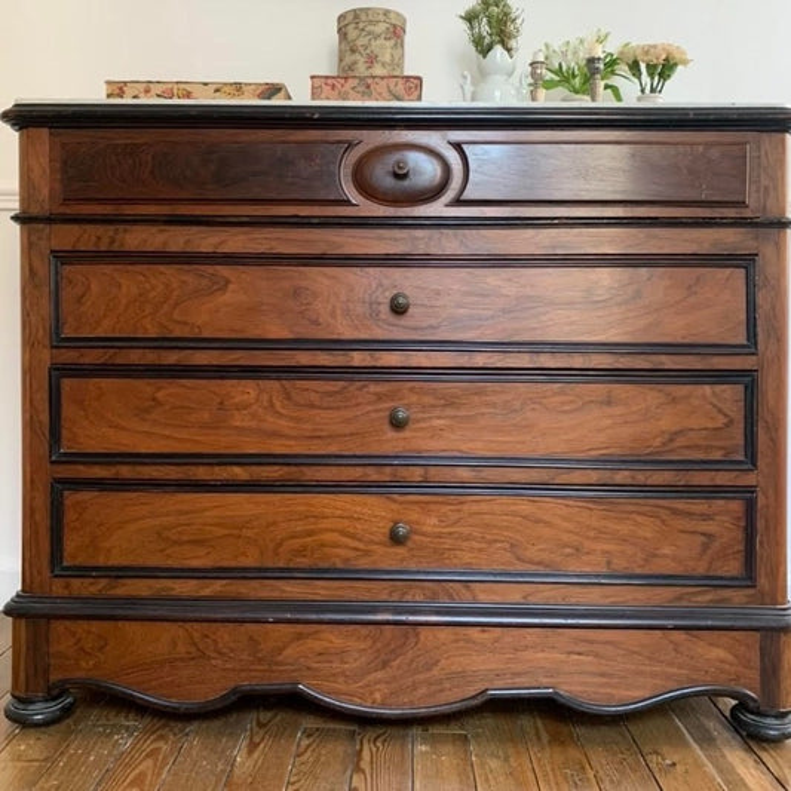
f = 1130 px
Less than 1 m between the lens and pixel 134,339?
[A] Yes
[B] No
B
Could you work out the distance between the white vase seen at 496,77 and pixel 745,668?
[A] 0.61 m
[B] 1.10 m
B
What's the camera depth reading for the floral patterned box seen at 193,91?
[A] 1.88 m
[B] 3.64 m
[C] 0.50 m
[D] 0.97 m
A
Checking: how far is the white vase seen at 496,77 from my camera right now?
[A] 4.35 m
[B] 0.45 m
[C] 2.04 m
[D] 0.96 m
C
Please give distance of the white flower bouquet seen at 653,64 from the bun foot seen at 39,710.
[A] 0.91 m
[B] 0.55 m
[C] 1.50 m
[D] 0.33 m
C
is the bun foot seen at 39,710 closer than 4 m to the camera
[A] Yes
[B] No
A
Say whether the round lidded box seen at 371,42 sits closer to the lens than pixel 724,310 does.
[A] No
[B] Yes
A
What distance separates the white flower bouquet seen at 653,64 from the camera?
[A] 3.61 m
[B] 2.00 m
B
